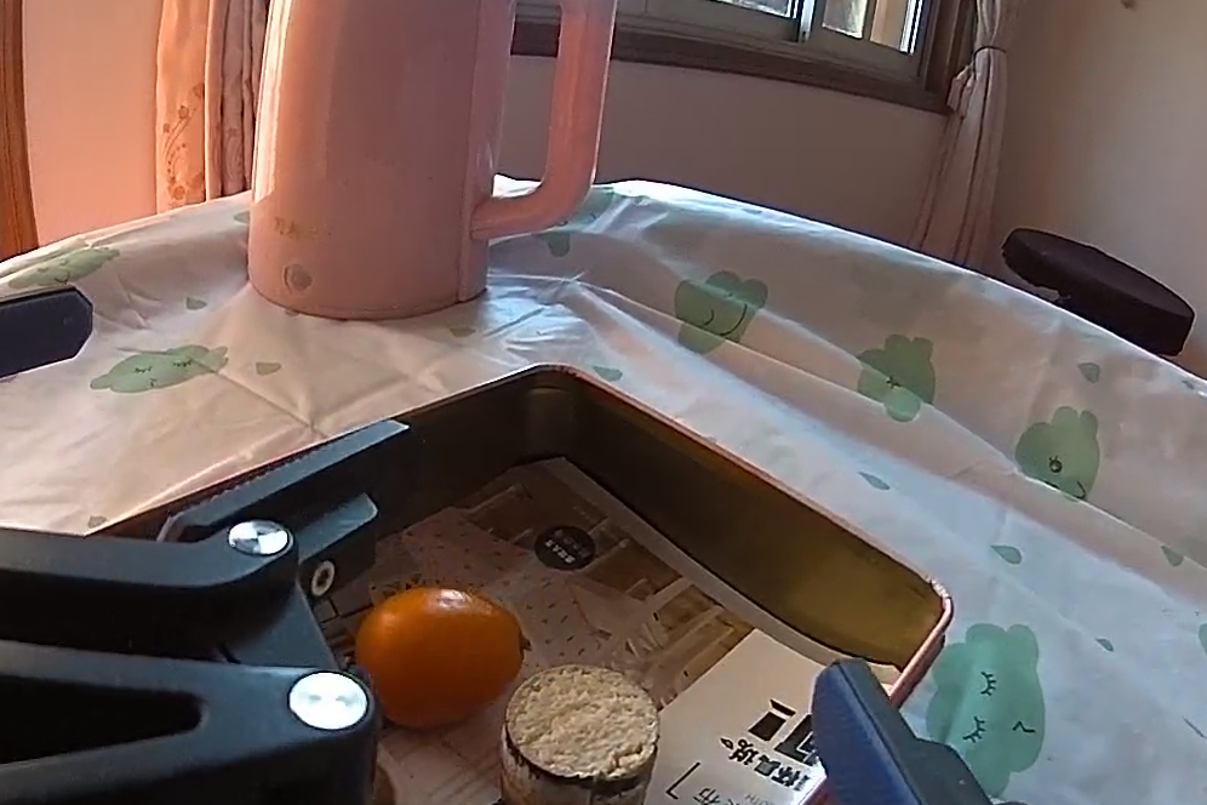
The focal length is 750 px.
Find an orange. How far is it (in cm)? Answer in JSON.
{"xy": [435, 651], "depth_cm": 16.2}
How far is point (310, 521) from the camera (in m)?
0.10
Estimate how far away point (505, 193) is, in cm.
37.4
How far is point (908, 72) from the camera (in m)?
1.80
